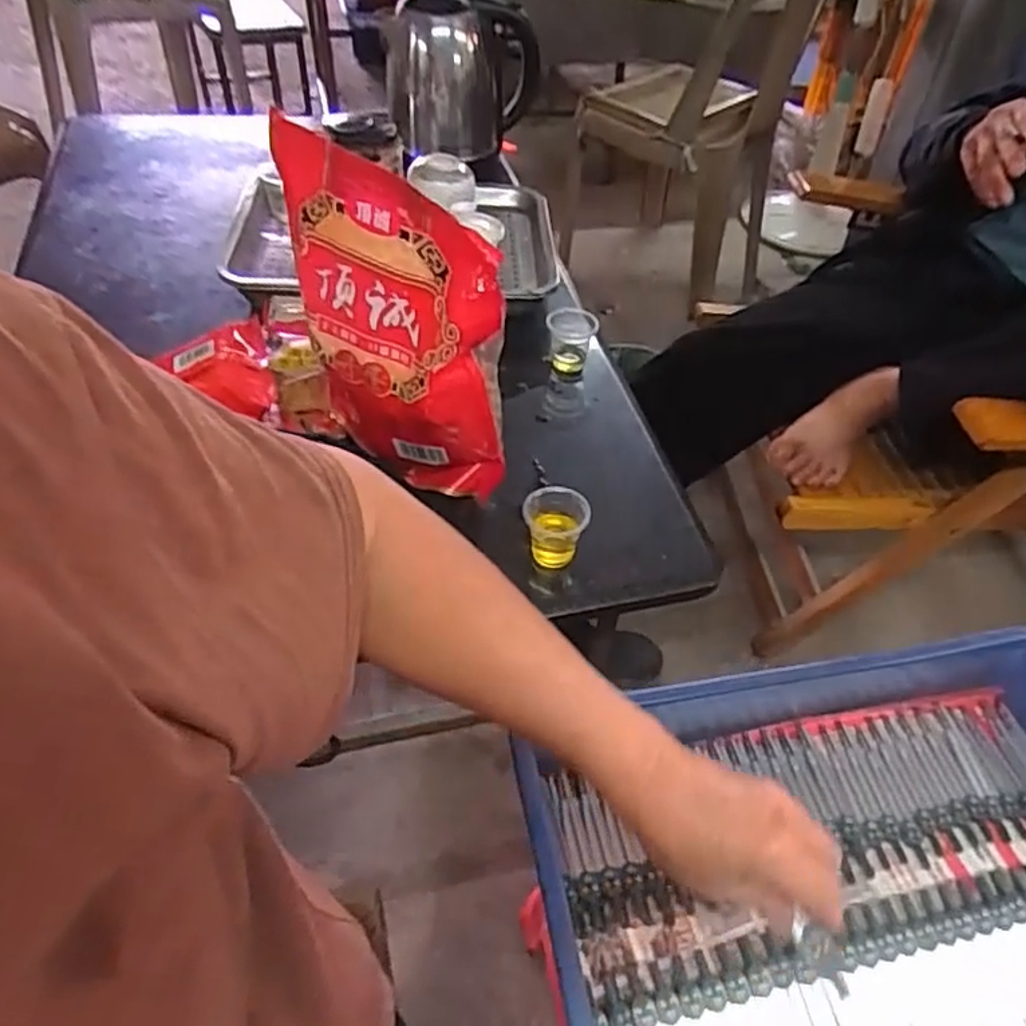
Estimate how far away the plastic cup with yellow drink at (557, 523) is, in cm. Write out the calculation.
Endpoints: (555, 486), (555, 572)
Actual span: about 7.1 cm
Apparent span = 572 - 486 = 86 px
Focal length: about 780 px
Depth = focal length * actual span / apparent span = 780 * 7.1 / 86 = 64.4 cm
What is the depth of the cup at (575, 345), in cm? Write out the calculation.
Endpoints: (572, 307), (572, 383)
Actual span: about 8.1 cm
Apparent span = 383 - 307 = 76 px
Depth = focal length * actual span / apparent span = 780 * 8.1 / 76 = 83.1 cm
